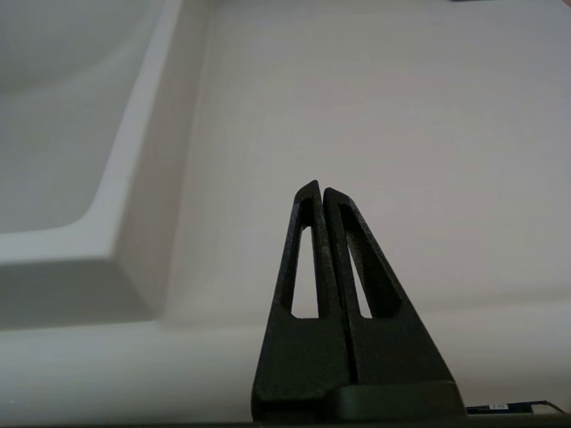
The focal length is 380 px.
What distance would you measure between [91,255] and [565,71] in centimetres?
39.7

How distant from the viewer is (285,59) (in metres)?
0.367

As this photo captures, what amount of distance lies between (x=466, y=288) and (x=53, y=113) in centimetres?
38.7

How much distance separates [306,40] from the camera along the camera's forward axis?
15.26 inches

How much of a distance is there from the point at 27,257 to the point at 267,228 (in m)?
0.125

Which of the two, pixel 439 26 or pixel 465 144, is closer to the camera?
pixel 465 144

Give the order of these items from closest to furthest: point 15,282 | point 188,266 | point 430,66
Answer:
point 15,282, point 188,266, point 430,66

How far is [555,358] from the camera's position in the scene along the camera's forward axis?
0.570 feet

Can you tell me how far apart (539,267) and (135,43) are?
1.342 feet

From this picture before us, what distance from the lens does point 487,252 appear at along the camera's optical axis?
219 mm

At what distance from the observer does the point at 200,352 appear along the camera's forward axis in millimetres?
179

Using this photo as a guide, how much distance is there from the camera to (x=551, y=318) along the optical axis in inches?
7.11

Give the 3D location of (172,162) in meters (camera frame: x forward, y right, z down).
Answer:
(0.249, -0.073, -0.033)

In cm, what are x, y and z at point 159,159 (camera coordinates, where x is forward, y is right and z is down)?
(22.6, -7.3, -3.2)

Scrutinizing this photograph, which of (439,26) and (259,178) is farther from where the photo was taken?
(439,26)

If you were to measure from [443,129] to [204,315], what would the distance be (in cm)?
22.1

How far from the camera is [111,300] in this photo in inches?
7.07

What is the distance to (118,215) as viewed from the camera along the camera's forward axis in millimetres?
170

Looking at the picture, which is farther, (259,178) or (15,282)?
(259,178)

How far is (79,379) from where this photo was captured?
6.93 inches

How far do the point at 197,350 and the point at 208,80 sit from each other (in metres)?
0.256

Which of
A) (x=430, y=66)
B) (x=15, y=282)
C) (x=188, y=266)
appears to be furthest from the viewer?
(x=430, y=66)

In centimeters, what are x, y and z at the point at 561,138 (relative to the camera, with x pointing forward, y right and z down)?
(27.6, 20.5, -5.6)
